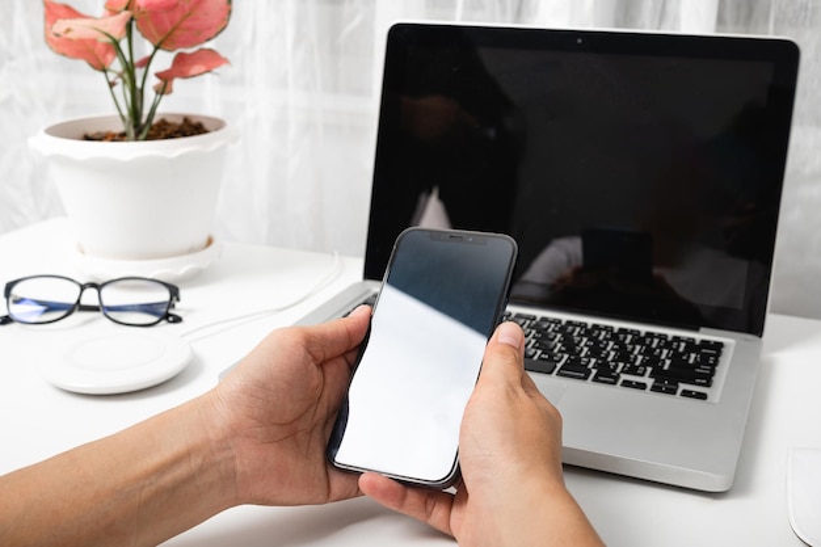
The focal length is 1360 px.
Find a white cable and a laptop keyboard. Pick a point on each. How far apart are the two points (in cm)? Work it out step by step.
White cable: at (268, 311), depth ≈ 104.1 cm
Laptop keyboard: at (618, 354), depth ≈ 93.2 cm
Gap in the image plane ≈ 25.2 cm
Depth gap = 104.1 - 93.2 = 10.9 cm
Distance = √(gap in the image plane² + depth gap²) = √(25.2² + 10.9²) = 27.5 cm
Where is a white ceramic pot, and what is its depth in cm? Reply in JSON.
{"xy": [137, 188], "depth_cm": 103.8}
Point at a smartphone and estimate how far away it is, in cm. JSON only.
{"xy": [422, 354], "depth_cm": 82.8}
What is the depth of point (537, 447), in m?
0.757
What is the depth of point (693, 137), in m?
0.973
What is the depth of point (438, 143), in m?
1.040
